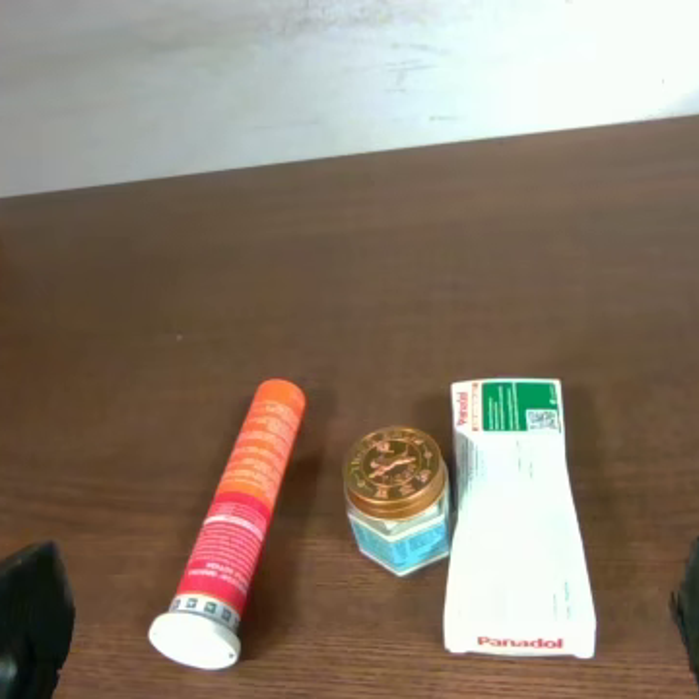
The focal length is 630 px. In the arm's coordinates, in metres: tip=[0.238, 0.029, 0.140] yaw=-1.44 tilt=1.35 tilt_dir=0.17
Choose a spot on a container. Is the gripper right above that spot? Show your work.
Container: at (399, 501)
Spot straight below the gripper: below the picture
Gap right in the picture: about -0.010 m
Gap up in the picture: about 0.094 m
Picture right, in the arm's axes = (cos(yaw), sin(yaw)) = (cos(-1.44), sin(-1.44)) = (0.130, -0.991)
Picture up, in the arm's axes = (-sin(yaw), cos(yaw)) = (0.991, 0.130)
Move = gap right * picture right + gap up * picture up = -0.010 * (0.130, -0.991) + 0.094 * (0.991, 0.130) = (0.092, 0.022) m
Target = tip + move = (0.238, 0.029) + (0.092, 0.022) = (0.330, 0.051) m
Length of the move = sqrt(0.092^2 + 0.022^2) = 0.095 m
Lined up (within 0.02 m)? 0.095 >= 0.02, so no
